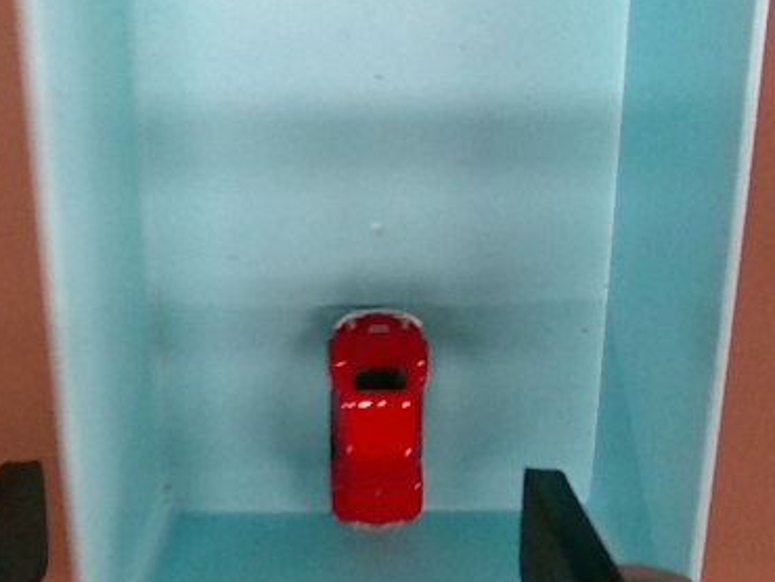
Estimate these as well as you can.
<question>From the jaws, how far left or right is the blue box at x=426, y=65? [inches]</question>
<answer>right 1.9 in</answer>
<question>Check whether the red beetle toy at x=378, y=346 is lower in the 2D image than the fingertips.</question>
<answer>no</answer>
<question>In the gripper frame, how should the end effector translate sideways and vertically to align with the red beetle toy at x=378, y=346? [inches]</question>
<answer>right 1.1 in, then down 1.3 in</answer>
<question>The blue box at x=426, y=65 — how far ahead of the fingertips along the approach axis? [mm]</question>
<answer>208 mm</answer>
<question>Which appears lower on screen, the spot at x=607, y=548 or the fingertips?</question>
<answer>the spot at x=607, y=548</answer>
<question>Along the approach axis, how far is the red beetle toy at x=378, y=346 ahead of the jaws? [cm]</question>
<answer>19.8 cm</answer>
